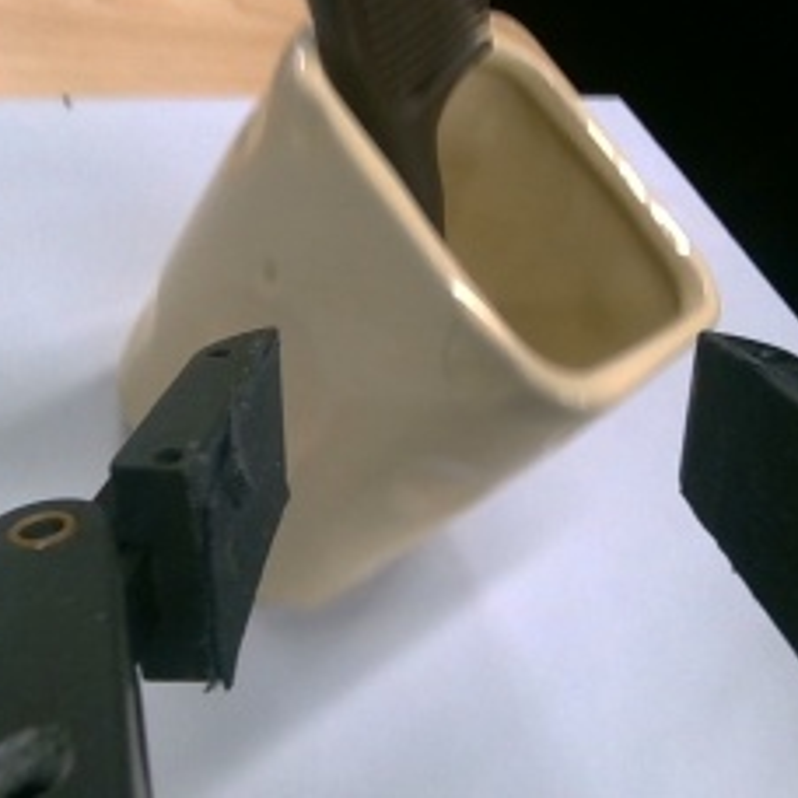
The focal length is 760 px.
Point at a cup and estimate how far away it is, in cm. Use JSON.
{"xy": [467, 337], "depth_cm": 11.2}
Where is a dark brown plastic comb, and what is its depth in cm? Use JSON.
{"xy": [400, 8], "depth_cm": 12.7}
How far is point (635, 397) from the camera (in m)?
0.336
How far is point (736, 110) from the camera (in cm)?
107.9
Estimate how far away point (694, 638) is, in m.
0.272
